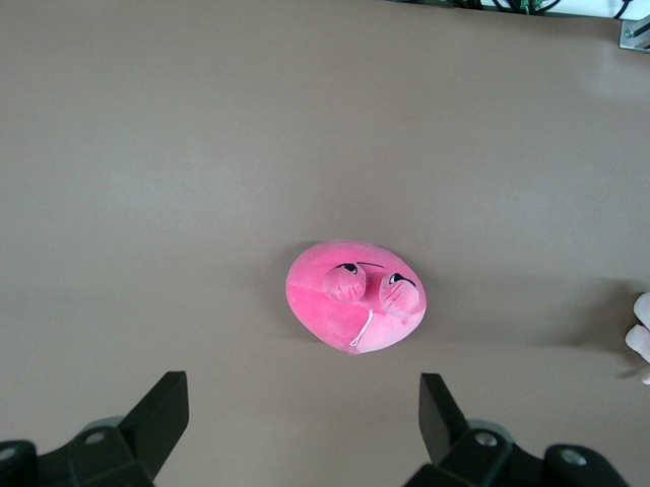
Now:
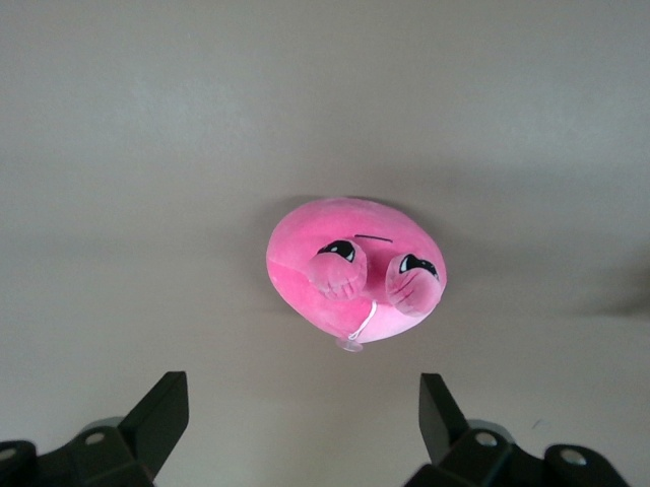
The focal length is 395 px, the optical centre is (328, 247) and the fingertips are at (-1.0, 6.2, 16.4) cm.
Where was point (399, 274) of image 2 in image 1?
[389, 285]
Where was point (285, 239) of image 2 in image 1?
[303, 268]
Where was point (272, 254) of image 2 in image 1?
[292, 279]
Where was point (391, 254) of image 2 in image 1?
[383, 274]
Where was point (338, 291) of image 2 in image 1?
[346, 293]
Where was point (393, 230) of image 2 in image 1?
[385, 260]
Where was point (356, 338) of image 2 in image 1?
[357, 345]
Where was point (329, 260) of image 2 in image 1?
[339, 271]
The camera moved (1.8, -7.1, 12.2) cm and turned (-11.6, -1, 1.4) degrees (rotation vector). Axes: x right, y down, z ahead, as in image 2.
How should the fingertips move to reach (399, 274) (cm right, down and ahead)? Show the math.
Same point in image 1: (389, 285)
Lens distortion: small
Without the rotation = (389, 285) rotated by (11.6, 1, -1.4) degrees = (396, 203)
Shift in y = 203 - 274 = -71 px
Pixels from centre = 203 - 247 = -44 px
Depth = (focal length * move down - pixels from centre * move ahead) / shift = (395 * (-7.1) - (-44) * 12.2) / (-71) = (-2804.5 - (-536.8)) / (-71) = -2267.7 / (-71) = 31.9 cm
Right of the camera = (x - centre x) * depth / focal length = (399 - 328) * 31.9 / 395 = 5.7 cm
Down from the camera = (y - centre y) * depth / focal length = (274 - 247) * 31.9 / 395 = 2.2 cm
Offset = (right, down, depth) - fingertips = (5.7, 2.2, 31.9) - (-1.0, 6.2, 16.4) = (6.7, -4.0, 15.5) cm
Between the fingers? no
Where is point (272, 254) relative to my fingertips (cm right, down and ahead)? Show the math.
Same point in image 1: (292, 279)
Lens distortion: small
Without the rotation = (292, 279) rotated by (11.6, 1, -1.4) degrees = (299, 200)
Shift in y = 200 - 254 = -54 px
Pixels from centre = 200 - 247 = -47 px
Depth = (focal length * move down - pixels from centre * move ahead) / shift = (395 * (-7.1) - (-47) * 12.2) / (-54) = (-2804.5 - (-573.4)) / (-54) = -2231.1 / (-54) = 41.3 cm
Right of the camera = (x - centre x) * depth / focal length = (272 - 328) * 41.3 / 395 = -5.9 cm
Down from the camera = (y - centre y) * depth / focal length = (254 - 247) * 41.3 / 395 = 0.7 cm
Offset = (right, down, depth) - fingertips = (-5.9, 0.7, 41.3) - (-1.0, 6.2, 16.4) = (-4.9, -5.5, 24.9) cm
Between the fingers? no
